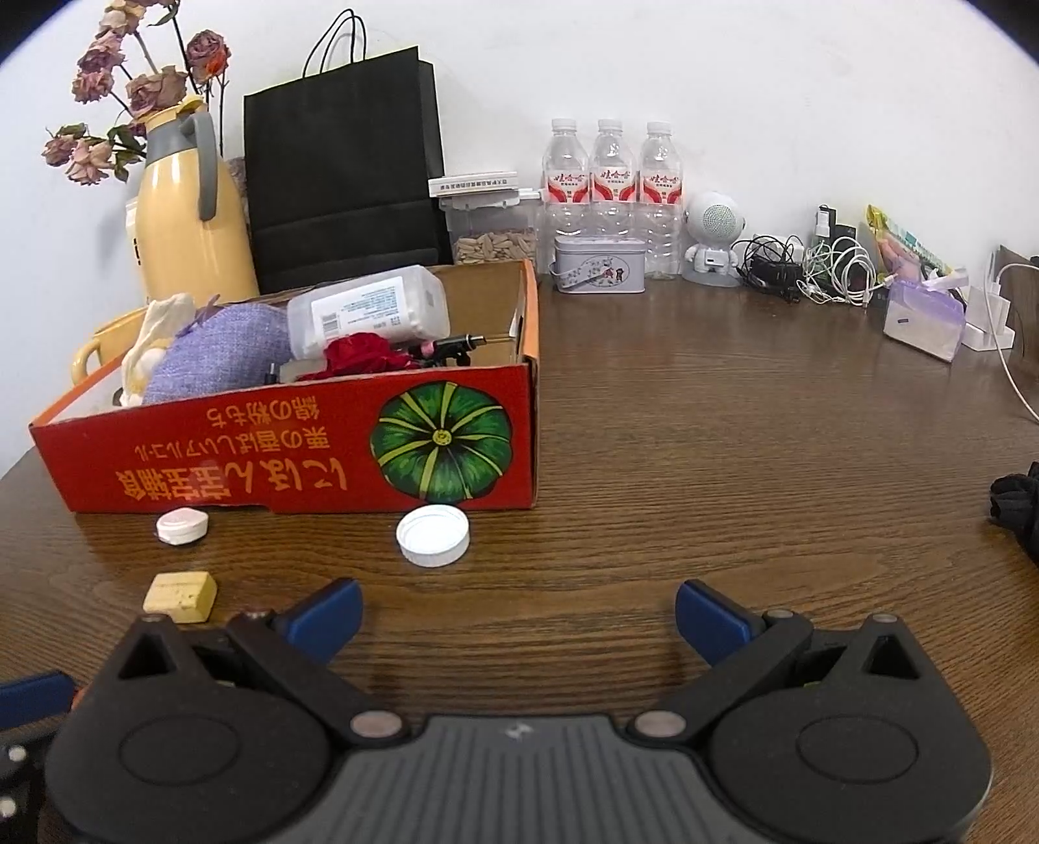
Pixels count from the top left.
the white cap @ (430,534), width A gripper closing on the white cap @ (430,534) needs an opening of about 2.9 centimeters.
Who's closer to the camera, the translucent plastic tub @ (402,306) or the white cap @ (430,534)? Checking the translucent plastic tub @ (402,306) against the white cap @ (430,534), the one with less depth is the white cap.
